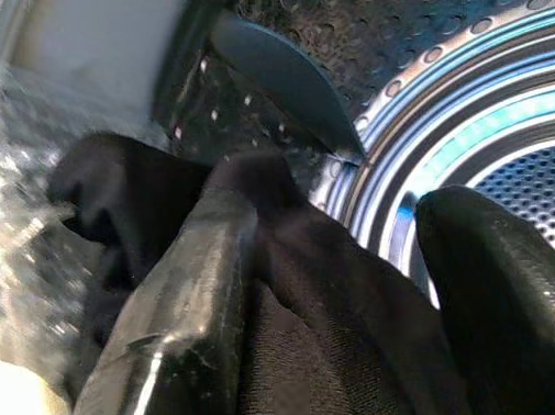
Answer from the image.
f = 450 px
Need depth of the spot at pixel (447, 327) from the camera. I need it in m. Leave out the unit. 0.085
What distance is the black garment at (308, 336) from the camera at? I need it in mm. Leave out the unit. 84
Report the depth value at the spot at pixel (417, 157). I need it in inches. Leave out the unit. 22.0
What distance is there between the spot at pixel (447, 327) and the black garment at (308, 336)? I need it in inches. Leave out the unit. 1.1
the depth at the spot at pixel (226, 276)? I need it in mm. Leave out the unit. 66
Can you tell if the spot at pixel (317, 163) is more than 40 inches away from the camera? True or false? false
